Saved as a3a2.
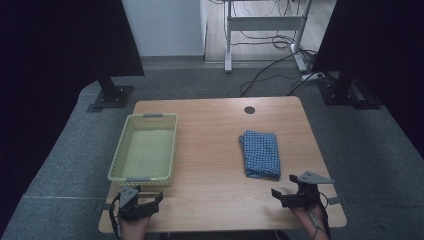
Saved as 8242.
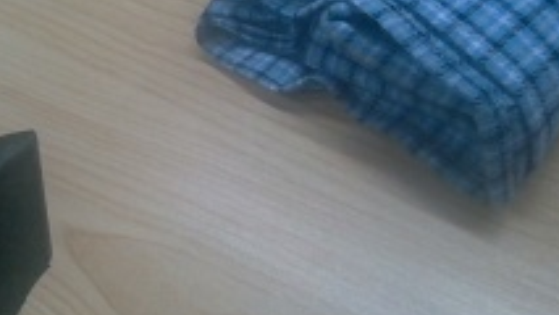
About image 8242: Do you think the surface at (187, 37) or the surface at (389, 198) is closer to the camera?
the surface at (389, 198)
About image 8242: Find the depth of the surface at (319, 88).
186 millimetres
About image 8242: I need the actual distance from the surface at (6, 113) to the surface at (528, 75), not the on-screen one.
178 millimetres
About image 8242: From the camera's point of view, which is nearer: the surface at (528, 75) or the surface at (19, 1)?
the surface at (528, 75)
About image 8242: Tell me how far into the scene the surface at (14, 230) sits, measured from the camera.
80 millimetres
